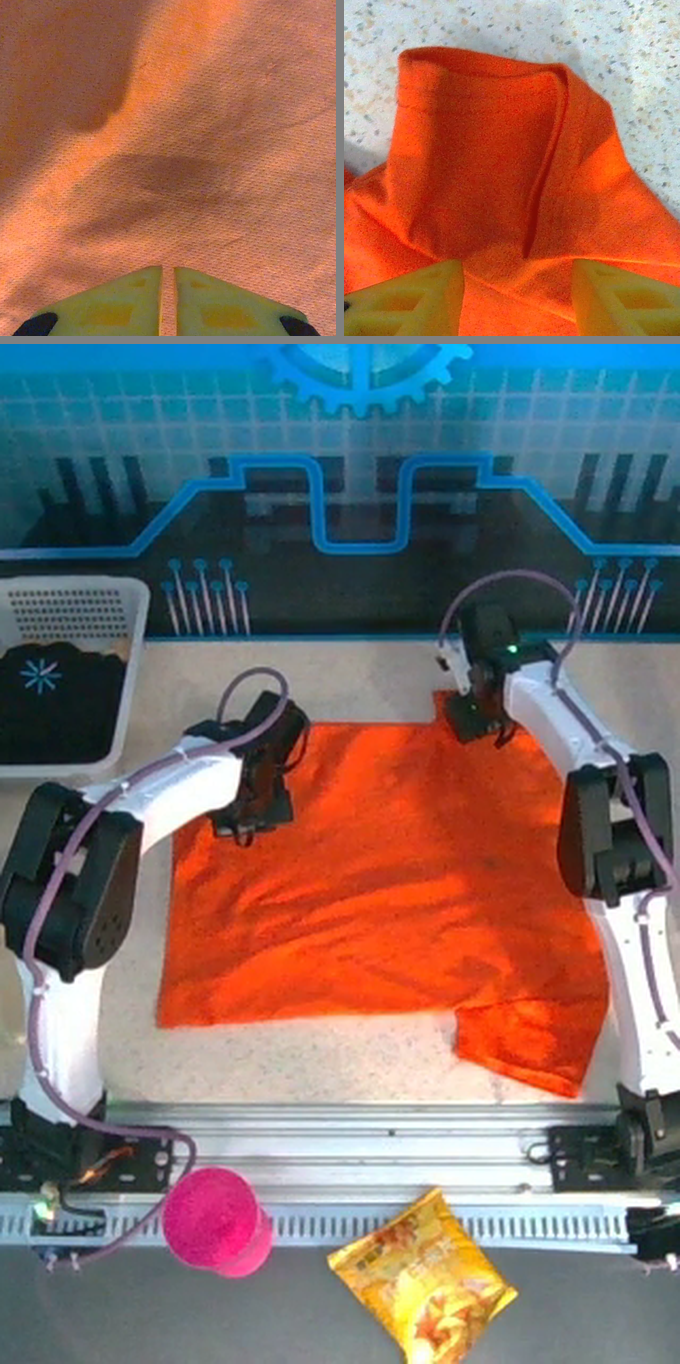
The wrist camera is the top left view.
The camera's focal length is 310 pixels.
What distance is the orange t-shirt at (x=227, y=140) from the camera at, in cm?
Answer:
11.2 cm
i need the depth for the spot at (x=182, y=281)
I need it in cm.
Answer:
7.9 cm
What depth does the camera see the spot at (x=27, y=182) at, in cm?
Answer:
11.7 cm
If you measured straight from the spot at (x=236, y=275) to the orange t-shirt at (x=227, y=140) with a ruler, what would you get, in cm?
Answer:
5.2 cm
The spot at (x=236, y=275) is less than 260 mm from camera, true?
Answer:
yes
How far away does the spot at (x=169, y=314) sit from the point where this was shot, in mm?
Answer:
120 mm
